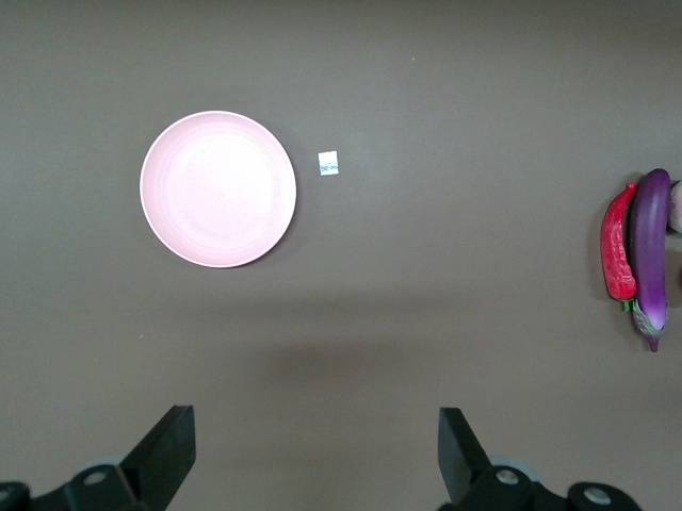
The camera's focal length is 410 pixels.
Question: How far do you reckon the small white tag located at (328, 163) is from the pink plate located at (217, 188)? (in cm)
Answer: 15.0 cm.

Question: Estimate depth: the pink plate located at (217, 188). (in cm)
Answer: 54.3 cm.

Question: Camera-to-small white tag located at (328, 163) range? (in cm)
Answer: 54.9 cm.

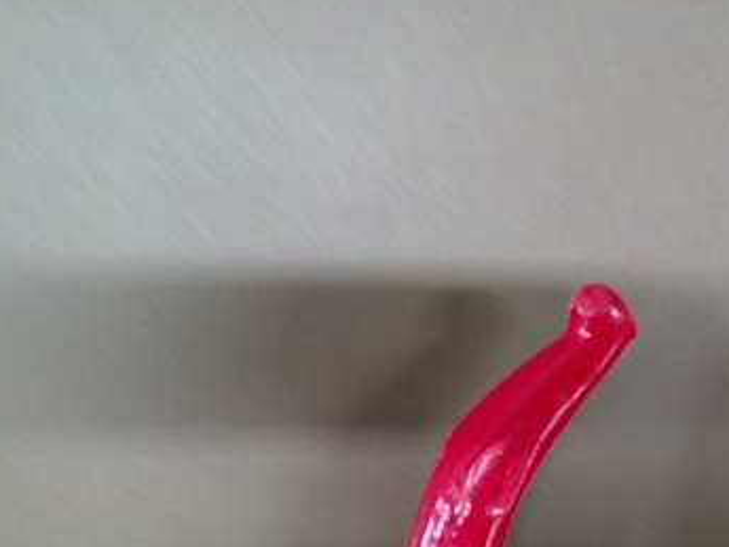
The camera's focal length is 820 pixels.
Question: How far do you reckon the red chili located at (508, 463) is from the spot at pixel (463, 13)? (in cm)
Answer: 8.4 cm.

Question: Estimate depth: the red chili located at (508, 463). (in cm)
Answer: 13.3 cm.

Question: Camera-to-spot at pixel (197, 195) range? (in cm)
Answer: 15.8 cm.

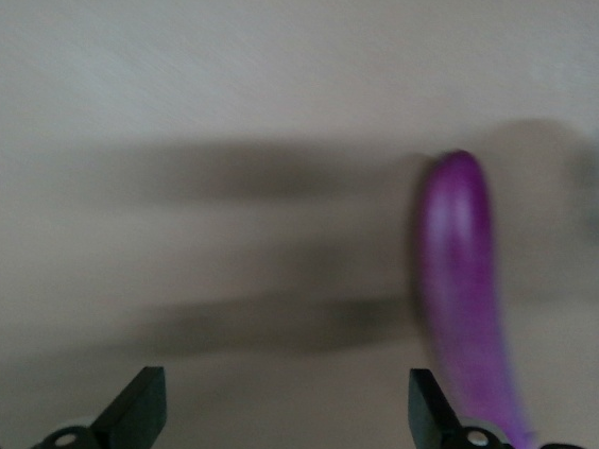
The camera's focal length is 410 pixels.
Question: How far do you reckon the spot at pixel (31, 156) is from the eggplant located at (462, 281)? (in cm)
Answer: 20.3 cm.

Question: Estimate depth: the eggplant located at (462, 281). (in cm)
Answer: 19.3 cm.

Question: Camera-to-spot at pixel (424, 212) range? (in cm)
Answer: 19.3 cm.

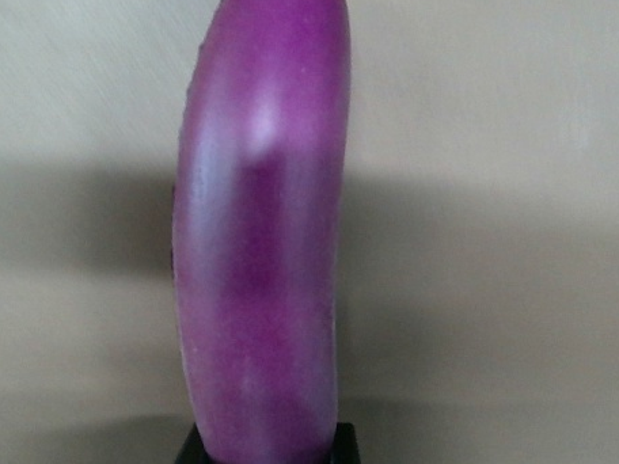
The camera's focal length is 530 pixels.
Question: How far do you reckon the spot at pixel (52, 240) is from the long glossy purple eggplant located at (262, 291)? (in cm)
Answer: 6.9 cm.

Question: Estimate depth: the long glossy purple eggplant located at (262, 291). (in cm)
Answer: 11.1 cm.

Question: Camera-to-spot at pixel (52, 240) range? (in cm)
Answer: 14.2 cm.

